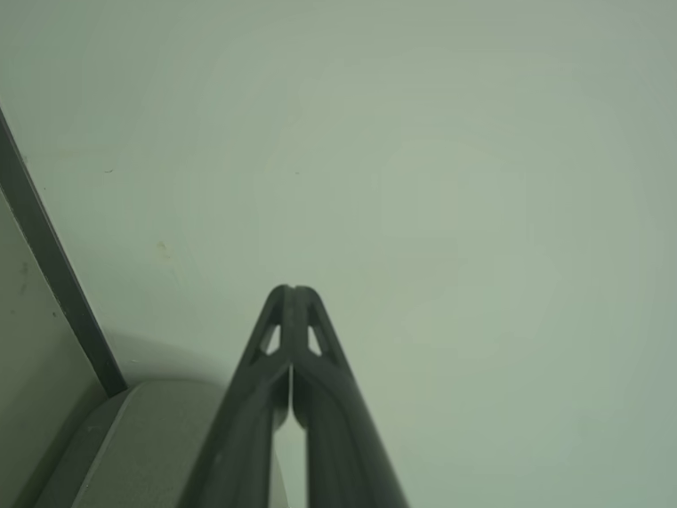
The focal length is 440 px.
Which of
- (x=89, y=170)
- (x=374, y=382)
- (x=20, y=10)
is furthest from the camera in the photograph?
(x=374, y=382)

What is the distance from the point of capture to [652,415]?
0.78m

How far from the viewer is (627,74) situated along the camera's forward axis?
0.53 m

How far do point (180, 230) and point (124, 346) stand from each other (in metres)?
0.30

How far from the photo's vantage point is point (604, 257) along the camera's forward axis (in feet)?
2.11

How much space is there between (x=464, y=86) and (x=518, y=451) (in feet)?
2.30

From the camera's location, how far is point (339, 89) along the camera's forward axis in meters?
0.55

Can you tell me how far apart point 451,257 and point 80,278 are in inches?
24.00

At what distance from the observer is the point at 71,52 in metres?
0.52

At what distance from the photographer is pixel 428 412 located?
32.29 inches

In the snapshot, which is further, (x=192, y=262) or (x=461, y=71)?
(x=192, y=262)

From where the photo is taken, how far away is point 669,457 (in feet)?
2.74

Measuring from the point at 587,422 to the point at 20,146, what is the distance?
105.0cm

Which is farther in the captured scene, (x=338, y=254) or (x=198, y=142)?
(x=338, y=254)

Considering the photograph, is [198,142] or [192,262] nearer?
[198,142]

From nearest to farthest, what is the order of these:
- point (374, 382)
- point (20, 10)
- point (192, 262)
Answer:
point (20, 10) < point (192, 262) < point (374, 382)

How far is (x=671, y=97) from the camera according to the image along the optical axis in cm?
53.6

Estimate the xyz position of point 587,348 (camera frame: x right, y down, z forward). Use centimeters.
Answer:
(40.2, 15.3, 72.3)

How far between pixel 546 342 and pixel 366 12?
0.56 meters

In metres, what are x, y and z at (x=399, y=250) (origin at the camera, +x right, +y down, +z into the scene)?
(0.091, -0.004, 0.654)

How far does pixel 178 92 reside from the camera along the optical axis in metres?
0.55

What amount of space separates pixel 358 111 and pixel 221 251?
286 mm

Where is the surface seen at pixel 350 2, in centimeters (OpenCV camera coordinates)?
(1.4, -28.0, 49.9)
